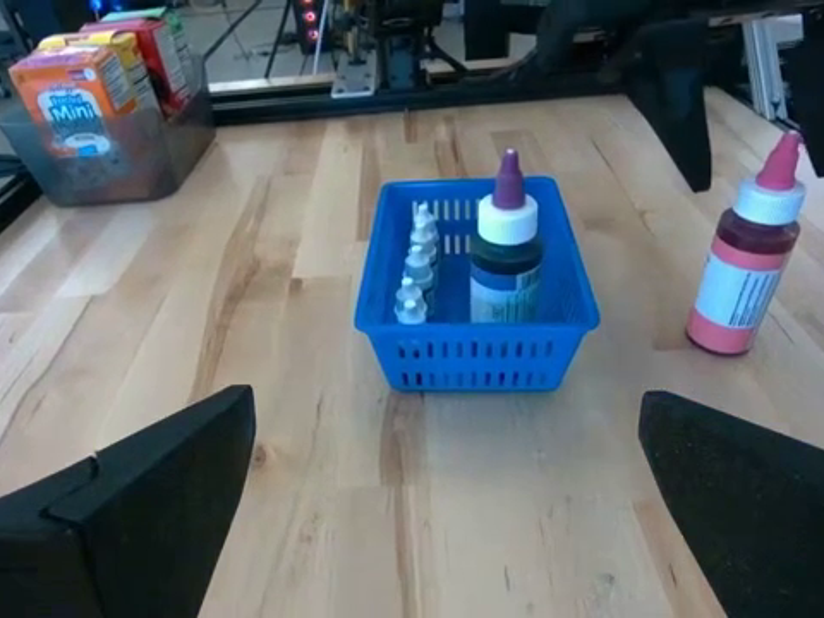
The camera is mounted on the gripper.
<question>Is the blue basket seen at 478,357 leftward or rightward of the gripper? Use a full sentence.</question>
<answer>To bring the tool in line with the blue basket seen at 478,357, nudge it right.</answer>
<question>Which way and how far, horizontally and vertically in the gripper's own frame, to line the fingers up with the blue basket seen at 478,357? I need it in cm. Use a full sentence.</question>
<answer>The alignment correction needed for the blue basket seen at 478,357 in the gripper's frame is 2.8 centimeters to the right and 5.8 centimeters down.</answer>
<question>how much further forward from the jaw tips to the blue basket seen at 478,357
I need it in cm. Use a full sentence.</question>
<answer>Projected onto the approach axis, the distance from the fingertips to the blue basket seen at 478,357 comes to 15.2 centimeters.</answer>
